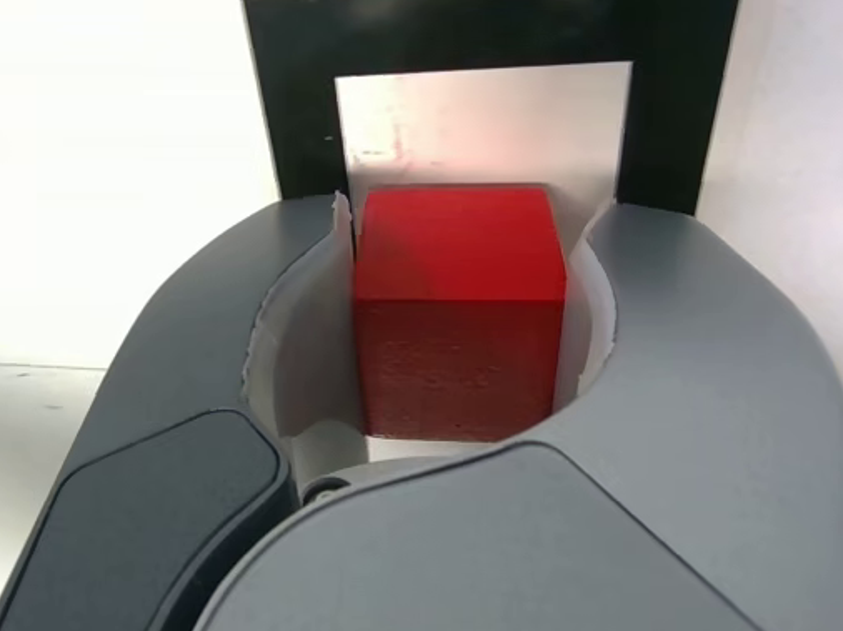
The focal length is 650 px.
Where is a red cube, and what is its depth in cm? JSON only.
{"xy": [458, 277], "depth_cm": 12.5}
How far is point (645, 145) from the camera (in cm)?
14.0
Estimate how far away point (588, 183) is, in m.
0.148
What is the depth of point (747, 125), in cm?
13.4
